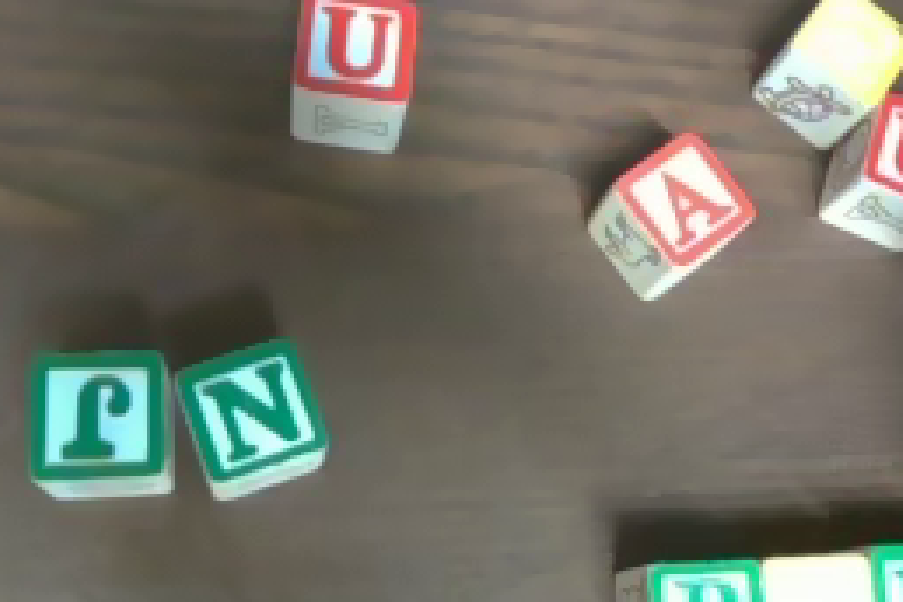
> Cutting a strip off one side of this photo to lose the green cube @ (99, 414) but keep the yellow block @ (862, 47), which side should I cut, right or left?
left
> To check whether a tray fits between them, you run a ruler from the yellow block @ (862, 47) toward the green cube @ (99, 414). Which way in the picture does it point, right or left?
left
